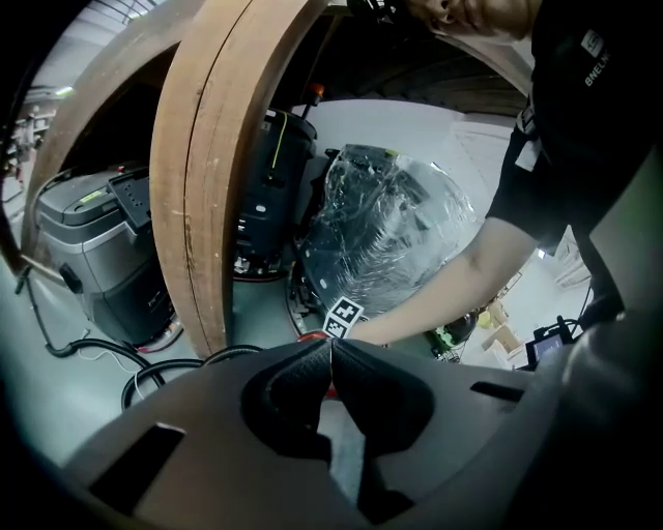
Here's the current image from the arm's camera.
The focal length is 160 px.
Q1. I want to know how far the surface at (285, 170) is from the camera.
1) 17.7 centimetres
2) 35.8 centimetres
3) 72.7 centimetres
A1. 3) 72.7 centimetres

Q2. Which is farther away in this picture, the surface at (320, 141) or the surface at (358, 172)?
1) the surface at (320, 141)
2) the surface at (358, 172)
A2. 1) the surface at (320, 141)

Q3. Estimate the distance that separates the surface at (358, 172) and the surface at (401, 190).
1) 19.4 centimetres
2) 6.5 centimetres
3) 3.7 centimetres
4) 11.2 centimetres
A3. 1) 19.4 centimetres

